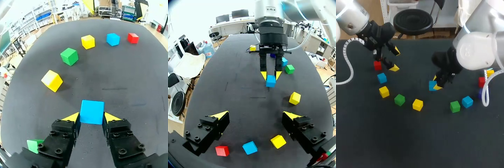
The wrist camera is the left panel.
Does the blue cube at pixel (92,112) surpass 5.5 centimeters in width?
no

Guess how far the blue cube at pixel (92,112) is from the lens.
99 millimeters, roughly.

